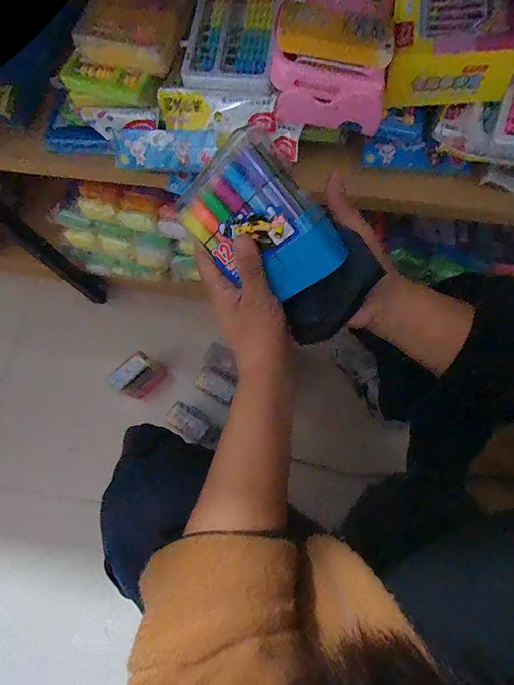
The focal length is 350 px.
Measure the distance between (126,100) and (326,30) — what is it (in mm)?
226

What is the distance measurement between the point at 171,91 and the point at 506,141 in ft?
1.127

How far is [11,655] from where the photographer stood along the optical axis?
732mm

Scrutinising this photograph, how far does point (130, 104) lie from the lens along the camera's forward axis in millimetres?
397

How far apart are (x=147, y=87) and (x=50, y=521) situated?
932 mm

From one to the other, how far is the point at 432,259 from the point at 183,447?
1.675 feet

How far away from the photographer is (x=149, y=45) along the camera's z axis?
0.372 m

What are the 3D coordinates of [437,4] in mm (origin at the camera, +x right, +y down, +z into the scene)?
(179, -336, 346)

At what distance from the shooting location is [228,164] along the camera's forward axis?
0.248m

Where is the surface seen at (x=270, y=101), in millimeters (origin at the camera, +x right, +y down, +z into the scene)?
(14, -251, 362)

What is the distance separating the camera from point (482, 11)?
1.073 feet

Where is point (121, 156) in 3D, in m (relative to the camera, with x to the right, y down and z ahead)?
(-0.157, -0.216, 0.402)

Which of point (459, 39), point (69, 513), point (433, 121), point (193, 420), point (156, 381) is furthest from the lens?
point (69, 513)

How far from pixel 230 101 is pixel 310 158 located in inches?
4.35

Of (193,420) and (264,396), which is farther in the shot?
(193,420)

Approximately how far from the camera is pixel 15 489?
2.712 ft

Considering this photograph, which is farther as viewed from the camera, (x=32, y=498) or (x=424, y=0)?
(x=32, y=498)

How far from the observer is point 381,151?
1.336 ft

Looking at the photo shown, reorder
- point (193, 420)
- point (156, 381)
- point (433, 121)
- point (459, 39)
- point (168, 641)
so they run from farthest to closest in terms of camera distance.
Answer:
point (156, 381), point (193, 420), point (433, 121), point (459, 39), point (168, 641)

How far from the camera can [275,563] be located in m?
0.258

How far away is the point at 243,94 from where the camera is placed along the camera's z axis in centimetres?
36.5

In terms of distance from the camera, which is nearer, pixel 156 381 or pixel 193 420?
pixel 193 420

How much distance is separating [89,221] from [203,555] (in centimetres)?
53.3
